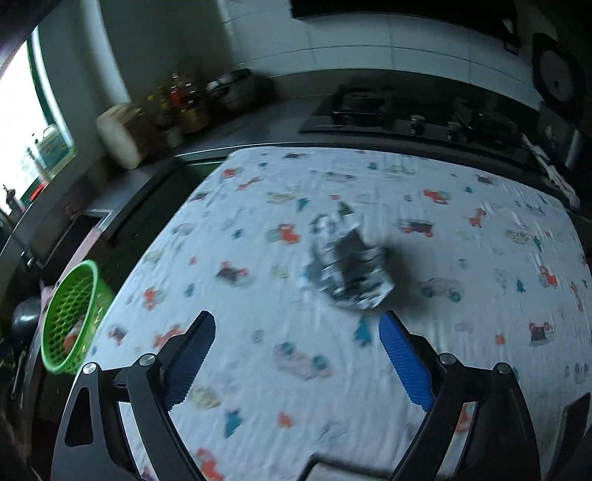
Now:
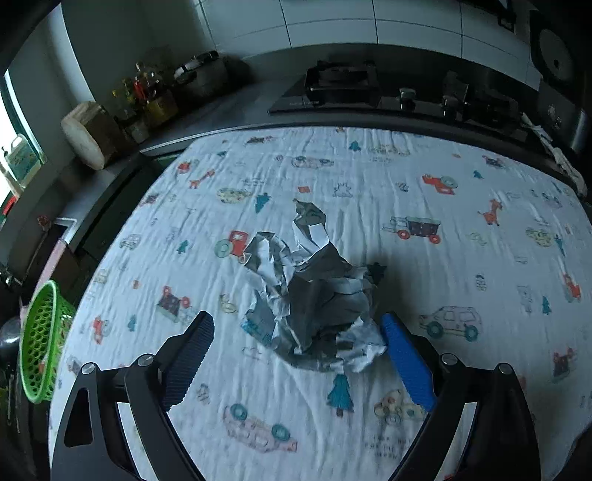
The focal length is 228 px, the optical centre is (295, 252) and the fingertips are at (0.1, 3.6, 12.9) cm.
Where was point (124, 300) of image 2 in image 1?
[181, 273]
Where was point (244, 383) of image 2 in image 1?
[292, 326]
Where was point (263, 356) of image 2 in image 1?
[307, 306]
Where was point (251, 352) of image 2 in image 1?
[298, 303]
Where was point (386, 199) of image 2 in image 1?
[395, 206]
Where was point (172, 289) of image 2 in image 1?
[231, 263]
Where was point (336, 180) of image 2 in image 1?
[358, 191]
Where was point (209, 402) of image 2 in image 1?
[263, 342]
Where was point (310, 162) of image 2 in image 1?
[338, 177]
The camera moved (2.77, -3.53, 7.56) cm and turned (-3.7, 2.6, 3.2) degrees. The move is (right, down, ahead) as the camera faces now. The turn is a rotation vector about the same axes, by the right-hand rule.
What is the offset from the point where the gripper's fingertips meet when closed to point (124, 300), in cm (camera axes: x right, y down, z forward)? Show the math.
In image 1: (181, 273)
Lens distortion: too large to triangulate
Depth by eye ≈ 20.4 cm
Right of the camera ≈ -19.7 cm
Down from the camera ≈ 5.6 cm
Offset = (right, down, depth) - fingertips = (-19.7, 5.6, 20.4) - (0.1, 3.6, 12.9) = (-19.8, 2.0, 7.5) cm
Would the fingertips close on that exact spot? no
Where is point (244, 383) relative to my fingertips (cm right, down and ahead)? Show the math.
In image 1: (292, 326)
Lens distortion: too large to triangulate
Depth by eye ≈ 14.0 cm
Right of the camera ≈ -3.6 cm
Down from the camera ≈ 9.4 cm
Offset = (right, down, depth) - fingertips = (-3.6, 9.4, 14.0) - (0.1, 3.6, 12.9) = (-3.7, 5.8, 1.1) cm
Would the fingertips close on that exact spot? no
